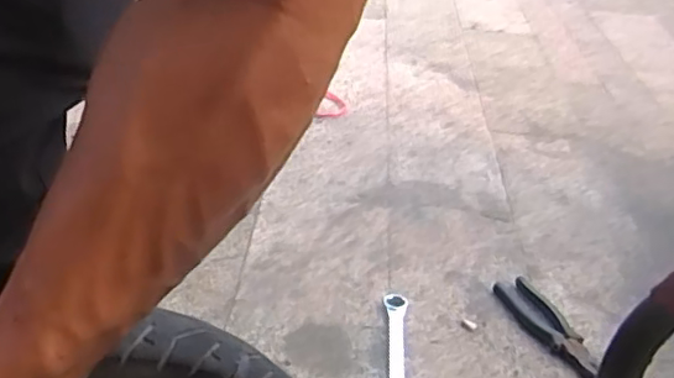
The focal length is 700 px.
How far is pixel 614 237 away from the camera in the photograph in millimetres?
1079

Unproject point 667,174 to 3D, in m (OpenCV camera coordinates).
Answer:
(0.583, -0.025, 1.244)

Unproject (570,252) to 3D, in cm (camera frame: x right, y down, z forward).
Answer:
(34.5, 9.4, 103.4)

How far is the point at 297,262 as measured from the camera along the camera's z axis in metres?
0.962

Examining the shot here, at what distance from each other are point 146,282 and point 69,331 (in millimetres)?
33

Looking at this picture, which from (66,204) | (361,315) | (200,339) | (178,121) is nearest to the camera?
(178,121)

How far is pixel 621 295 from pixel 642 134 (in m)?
0.507

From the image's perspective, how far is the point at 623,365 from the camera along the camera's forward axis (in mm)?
369

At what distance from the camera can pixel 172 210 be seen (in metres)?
0.254

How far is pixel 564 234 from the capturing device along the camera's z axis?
107.2 cm

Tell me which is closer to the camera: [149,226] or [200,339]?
[149,226]

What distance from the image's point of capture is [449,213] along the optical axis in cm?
108.6

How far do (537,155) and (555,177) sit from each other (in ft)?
0.244

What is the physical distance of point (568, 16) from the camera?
6.136 ft

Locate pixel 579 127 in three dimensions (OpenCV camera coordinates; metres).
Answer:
(0.472, -0.118, 1.372)

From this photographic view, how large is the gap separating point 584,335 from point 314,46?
73.6 cm

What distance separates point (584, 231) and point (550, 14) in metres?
0.982

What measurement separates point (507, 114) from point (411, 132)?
206mm

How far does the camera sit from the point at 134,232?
0.254 m

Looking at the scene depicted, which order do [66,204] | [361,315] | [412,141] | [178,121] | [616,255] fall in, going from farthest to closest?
[412,141], [616,255], [361,315], [66,204], [178,121]

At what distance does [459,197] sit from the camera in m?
1.124

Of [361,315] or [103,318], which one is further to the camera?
[361,315]

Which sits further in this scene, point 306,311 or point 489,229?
point 489,229
